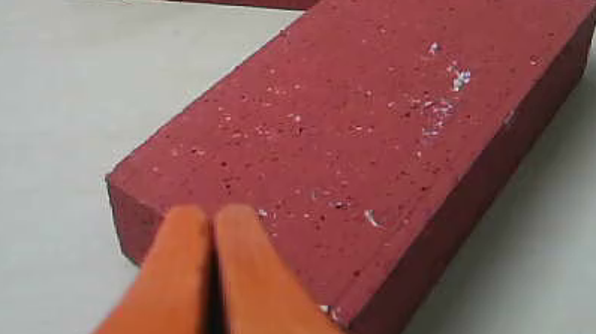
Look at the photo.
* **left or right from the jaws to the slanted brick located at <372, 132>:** Right
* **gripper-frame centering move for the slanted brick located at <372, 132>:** Right 6.8 cm, down 6.2 cm
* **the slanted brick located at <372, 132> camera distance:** 31.0 cm
